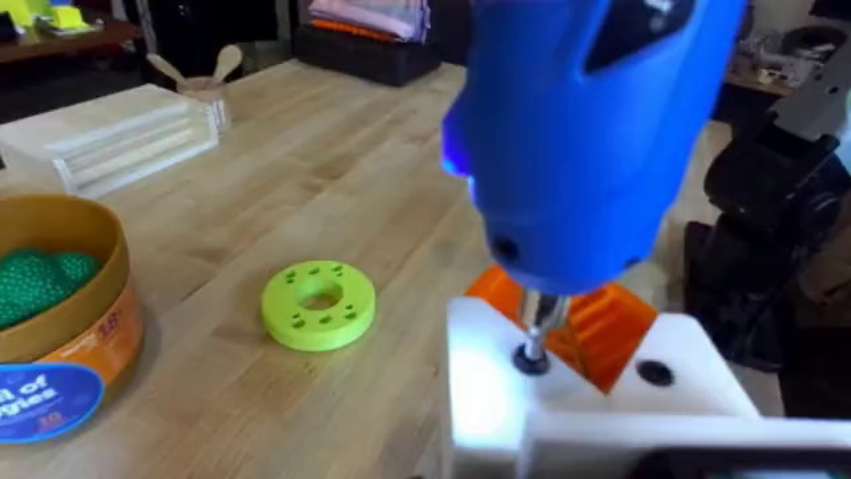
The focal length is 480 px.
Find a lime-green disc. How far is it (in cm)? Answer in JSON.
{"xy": [317, 301], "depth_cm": 40.9}
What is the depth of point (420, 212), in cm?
54.8
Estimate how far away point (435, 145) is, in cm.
69.2
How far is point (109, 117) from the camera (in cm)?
55.7
